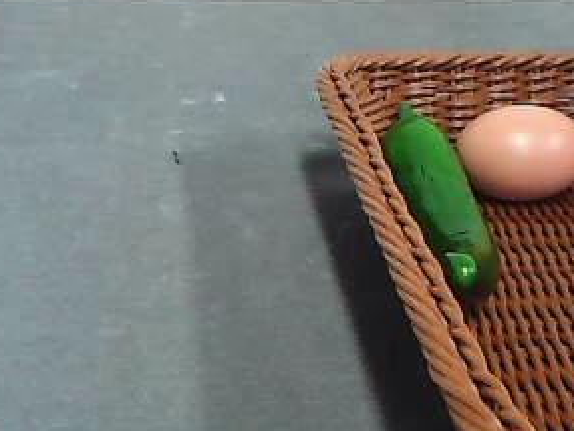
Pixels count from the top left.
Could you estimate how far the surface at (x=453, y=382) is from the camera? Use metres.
0.247 metres

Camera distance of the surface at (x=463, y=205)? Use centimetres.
37.0 centimetres

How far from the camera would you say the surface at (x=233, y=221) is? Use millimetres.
443 millimetres

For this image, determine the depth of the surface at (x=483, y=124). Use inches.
17.8 inches

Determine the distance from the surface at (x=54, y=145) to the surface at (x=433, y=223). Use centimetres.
24.1 centimetres

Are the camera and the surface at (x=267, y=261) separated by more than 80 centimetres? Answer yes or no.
no

